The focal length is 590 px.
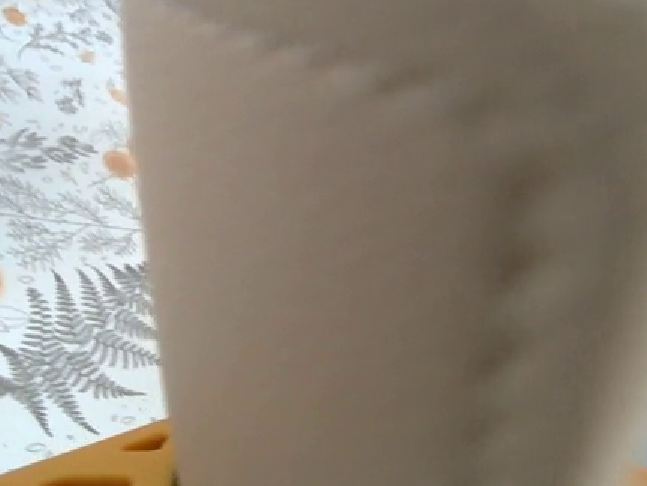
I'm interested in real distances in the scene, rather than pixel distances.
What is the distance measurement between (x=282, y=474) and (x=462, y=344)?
22mm

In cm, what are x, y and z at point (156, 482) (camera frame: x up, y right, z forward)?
(-2.8, -2.0, 6.9)

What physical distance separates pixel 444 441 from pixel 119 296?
1.308 ft

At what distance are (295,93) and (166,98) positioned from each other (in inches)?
0.61

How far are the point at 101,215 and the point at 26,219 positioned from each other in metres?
0.061

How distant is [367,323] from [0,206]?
40.2 centimetres

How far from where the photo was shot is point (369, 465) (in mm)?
50

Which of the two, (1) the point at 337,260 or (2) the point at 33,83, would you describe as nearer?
(1) the point at 337,260

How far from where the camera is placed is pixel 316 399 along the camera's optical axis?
52 millimetres

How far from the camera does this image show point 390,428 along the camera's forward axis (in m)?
0.049

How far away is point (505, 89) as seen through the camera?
0.042 m

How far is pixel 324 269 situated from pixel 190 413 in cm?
2.5

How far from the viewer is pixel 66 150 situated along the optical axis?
1.492ft

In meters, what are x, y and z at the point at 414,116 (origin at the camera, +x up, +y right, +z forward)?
(0.010, 0.007, 0.044)

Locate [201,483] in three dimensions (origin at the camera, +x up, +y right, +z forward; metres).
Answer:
(-0.026, -0.013, 0.064)

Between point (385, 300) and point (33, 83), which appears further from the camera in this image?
point (33, 83)

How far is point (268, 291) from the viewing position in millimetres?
53

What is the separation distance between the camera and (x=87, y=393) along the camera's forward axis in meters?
0.357

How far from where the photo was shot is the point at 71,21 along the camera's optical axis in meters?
0.551

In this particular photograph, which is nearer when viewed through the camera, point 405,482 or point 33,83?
point 405,482

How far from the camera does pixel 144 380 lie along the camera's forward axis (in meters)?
0.392
